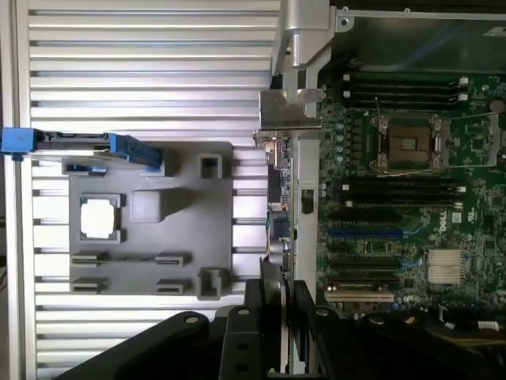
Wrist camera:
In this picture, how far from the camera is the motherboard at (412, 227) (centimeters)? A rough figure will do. ~40 cm
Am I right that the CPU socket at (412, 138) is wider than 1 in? Yes
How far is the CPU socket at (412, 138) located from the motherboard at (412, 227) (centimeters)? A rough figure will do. ~11 cm
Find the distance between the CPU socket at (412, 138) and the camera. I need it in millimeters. ~399 mm
